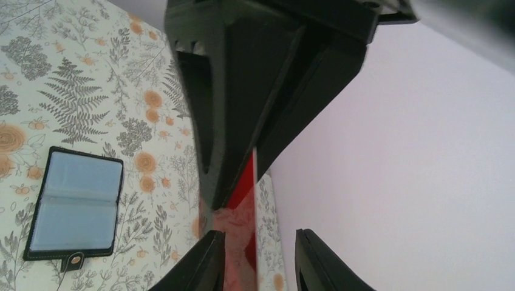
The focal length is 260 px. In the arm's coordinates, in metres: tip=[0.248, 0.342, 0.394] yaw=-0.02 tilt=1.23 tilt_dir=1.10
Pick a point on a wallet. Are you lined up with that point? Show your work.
Wallet: at (72, 233)
Going straight down, the gripper lands at: (242, 244)
Gap right in the picture ≈ 0.029 m, ignoring height (the point only appears left of the landing spot because of the viewpoint)
Gap up in the picture ≈ 0.067 m
Picture right, in the arm's axes = (cos(yaw), sin(yaw)) = (cos(-0.02), sin(-0.02)) = (1.000, -0.020)
Picture up, in the arm's axes = (-sin(yaw), cos(yaw)) = (0.020, 1.000)
Move = gap right × picture right + gap up × picture up = 0.029 × (1.000, -0.020) + 0.067 × (0.020, 1.000) = (0.030, 0.066) m
Goal = tip + move = (0.248, 0.342) + (0.030, 0.066) = (0.278, 0.408) m
Length of the move = √(0.030² + 0.066²) = 0.072 m
Lined up (within 0.02 m)? 0.072 ≥ 0.02, so no
